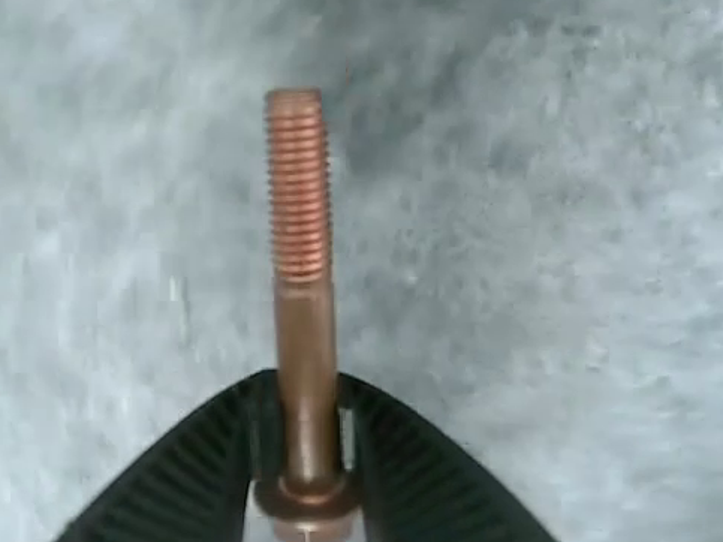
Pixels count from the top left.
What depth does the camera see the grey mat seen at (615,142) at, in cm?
16.0 cm
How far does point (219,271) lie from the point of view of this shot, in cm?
17.3 cm
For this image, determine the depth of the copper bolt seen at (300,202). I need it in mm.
99 mm
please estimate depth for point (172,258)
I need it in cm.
17.1 cm
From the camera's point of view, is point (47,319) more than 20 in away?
nope
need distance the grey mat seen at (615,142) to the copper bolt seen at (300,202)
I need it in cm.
9.4 cm
